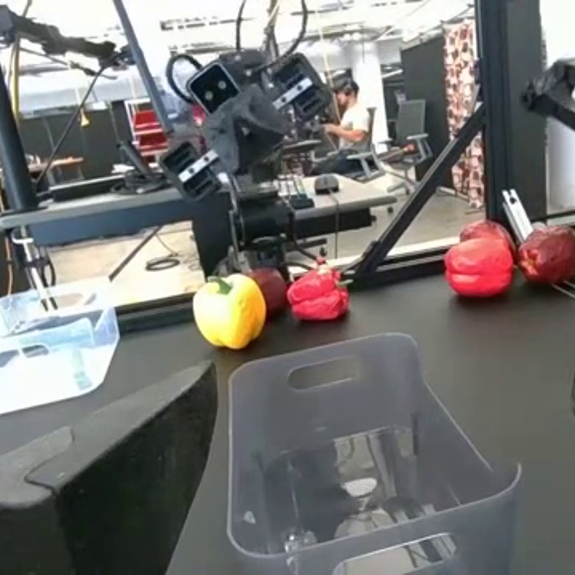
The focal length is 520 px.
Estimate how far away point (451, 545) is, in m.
0.24
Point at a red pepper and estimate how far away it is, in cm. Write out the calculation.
Location: (479, 257)
Edge pixels: (446, 267), (511, 267)
Apparent size = 511 - 446 = 65 px
True size ≈ 8.3 cm
Distance = focal length · true size / apparent size = 520 · 8.3 / 65 = 66.4 cm
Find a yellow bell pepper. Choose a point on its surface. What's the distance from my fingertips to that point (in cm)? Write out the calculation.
Where the fingertips would meet: at (399, 382), depth ≈ 11.0 cm
Yellow bell pepper: at (227, 297), depth ≈ 59.3 cm
Ahead = object depth - fingertip depth = 59.3 - 11.0 = 48.3 cm
Right of the fingertips ≈ -15.2 cm
Down from the fingertips ≈ -1.2 cm
Distance = √(ahead² + right² + down²) = √(48.3² + (-15.2)² + (-1.2)²) = 50.6 cm
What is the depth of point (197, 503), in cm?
37.2
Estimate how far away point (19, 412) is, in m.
0.54
